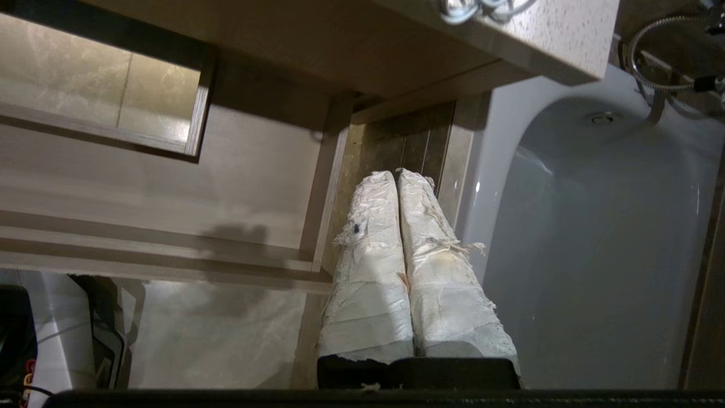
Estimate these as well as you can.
Query: From the camera, how far is the surface at [682, 85]?
Result: approximately 0.596 m
Query: Where along the depth axis is the surface at [665, 102], counting from the camera?
Result: approximately 0.586 m
Query: How far do you reckon the surface at [682, 85] is from the surface at [665, 102]?
Result: approximately 0.047 m
